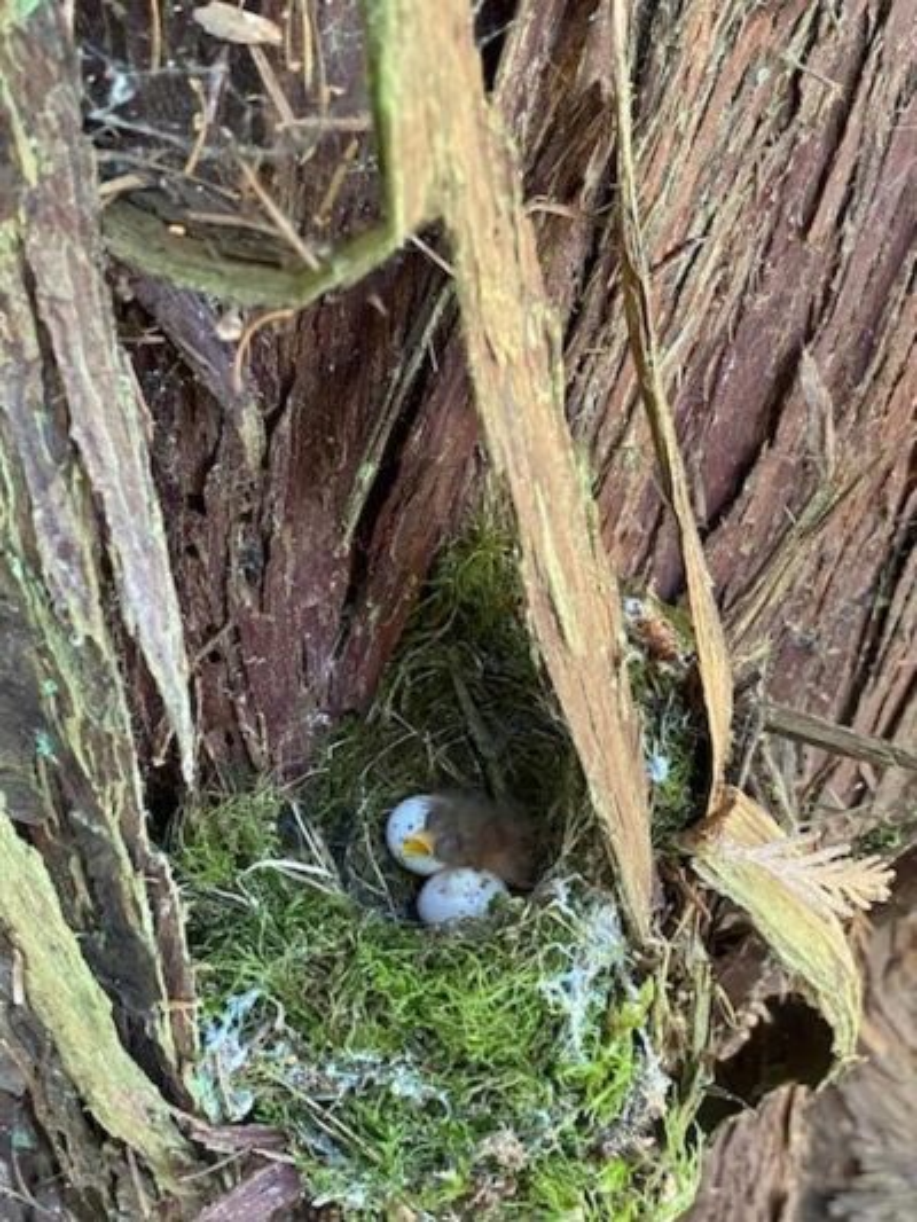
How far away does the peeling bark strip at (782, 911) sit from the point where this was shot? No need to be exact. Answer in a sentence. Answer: The camera is separated from the peeling bark strip at (782, 911) by 49 centimeters.
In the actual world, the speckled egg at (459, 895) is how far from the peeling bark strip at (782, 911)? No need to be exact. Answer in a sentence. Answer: A straight line from the speckled egg at (459, 895) to the peeling bark strip at (782, 911) would be 7 centimeters long.
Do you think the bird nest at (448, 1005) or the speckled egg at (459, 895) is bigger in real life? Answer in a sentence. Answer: In the comparison of the bird nest at (448, 1005) and the speckled egg at (459, 895), the larger is the bird nest.
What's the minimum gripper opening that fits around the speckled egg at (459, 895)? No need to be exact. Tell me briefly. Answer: The speckled egg at (459, 895) has a width of 1 centimeter.
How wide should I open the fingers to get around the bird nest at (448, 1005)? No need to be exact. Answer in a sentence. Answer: Side to side, the width of the bird nest at (448, 1005) is about 8 centimeters.
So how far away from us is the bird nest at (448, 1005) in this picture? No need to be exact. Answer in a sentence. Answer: The photo places the bird nest at (448, 1005) at a depth of 49 centimeters.
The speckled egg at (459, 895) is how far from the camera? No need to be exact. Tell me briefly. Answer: The speckled egg at (459, 895) sits 53 centimeters from the camera.
